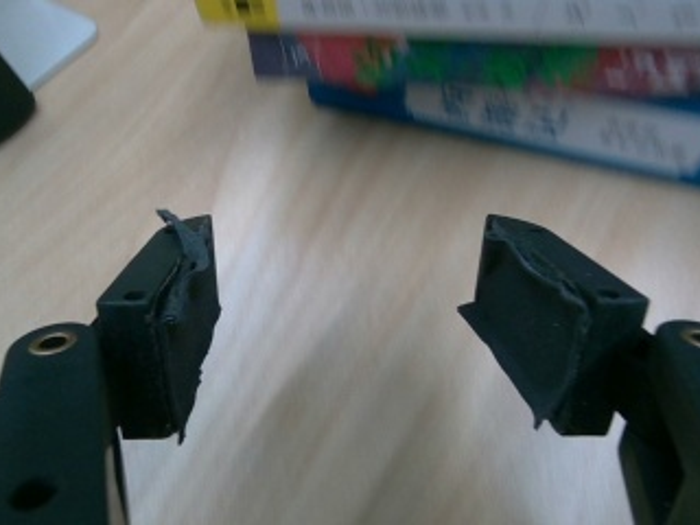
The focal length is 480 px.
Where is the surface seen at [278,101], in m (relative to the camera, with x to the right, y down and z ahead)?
(-0.027, -0.060, 0.176)

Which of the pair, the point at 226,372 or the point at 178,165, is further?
the point at 178,165

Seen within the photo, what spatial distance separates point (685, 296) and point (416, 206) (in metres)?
0.076

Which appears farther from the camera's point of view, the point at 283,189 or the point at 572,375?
the point at 283,189

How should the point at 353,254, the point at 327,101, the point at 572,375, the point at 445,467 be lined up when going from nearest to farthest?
1. the point at 572,375
2. the point at 445,467
3. the point at 353,254
4. the point at 327,101

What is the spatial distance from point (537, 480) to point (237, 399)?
0.247 feet

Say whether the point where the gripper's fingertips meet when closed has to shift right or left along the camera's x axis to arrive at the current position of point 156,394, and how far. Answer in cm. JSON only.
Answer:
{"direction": "left", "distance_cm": 3.3}

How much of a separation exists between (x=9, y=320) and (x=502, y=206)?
0.505 ft

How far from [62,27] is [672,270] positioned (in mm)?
252

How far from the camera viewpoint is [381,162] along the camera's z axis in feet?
0.525

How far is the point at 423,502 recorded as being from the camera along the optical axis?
111 millimetres

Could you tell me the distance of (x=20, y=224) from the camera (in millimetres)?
153

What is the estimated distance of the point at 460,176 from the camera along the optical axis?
15.6 centimetres

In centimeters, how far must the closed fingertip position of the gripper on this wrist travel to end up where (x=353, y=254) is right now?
3.1

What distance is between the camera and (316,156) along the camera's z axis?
0.162m

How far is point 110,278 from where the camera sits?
0.464ft

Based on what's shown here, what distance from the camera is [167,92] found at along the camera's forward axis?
181 mm

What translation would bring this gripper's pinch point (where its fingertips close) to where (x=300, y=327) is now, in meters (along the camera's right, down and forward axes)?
(-0.015, 0.016, 0.021)

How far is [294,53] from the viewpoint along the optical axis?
12.3cm

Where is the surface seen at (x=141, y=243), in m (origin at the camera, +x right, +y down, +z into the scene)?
(-0.067, -0.006, 0.147)

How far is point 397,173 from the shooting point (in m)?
0.157

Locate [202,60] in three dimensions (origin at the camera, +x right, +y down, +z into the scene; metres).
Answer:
(-0.060, -0.083, 0.189)

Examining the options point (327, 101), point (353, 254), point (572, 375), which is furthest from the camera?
point (327, 101)

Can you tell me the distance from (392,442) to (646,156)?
108 mm

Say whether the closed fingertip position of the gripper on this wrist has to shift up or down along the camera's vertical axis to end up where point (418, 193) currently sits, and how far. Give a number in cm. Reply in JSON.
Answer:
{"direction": "up", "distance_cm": 2.4}
